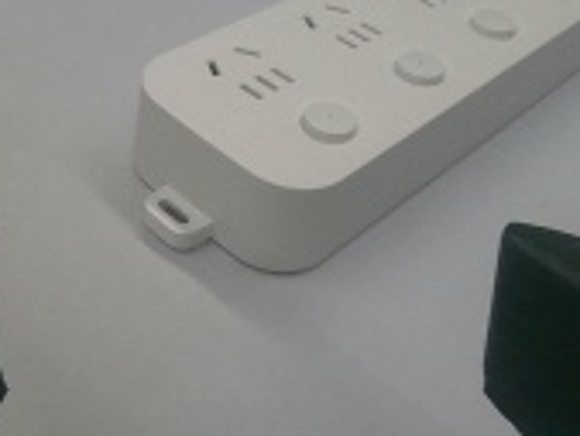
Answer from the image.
So how much further back is point (18, 108) than point (303, 125), then?
That's about 32 mm.
How much extra distance from the camera does point (190, 12) have compared with point (444, 101)?
Point (190, 12) is 71 mm farther back.
Estimate depth: point (159, 334).
Estimated at 181 mm.
Tell me if point (447, 331) is beyond 130 mm from the camera. Yes or no?
yes
Give me the depth of point (173, 22).
Close to 281 mm.
I'm wondering how far point (303, 125) is from point (190, 12).
They're about 114 mm apart.
